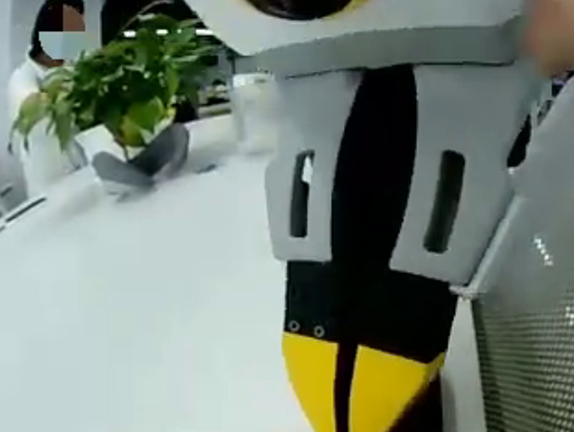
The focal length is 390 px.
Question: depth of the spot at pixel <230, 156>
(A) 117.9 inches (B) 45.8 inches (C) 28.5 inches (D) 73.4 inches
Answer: C

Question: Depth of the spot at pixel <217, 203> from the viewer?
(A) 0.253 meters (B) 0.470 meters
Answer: B

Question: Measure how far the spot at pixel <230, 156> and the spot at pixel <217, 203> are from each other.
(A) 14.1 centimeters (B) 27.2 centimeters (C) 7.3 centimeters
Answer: B

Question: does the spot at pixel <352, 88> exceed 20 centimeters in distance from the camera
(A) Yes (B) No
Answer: B

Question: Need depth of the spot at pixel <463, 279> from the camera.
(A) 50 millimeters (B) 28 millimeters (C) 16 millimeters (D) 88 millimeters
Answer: D

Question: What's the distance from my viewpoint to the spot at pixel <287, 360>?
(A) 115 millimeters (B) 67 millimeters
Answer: A

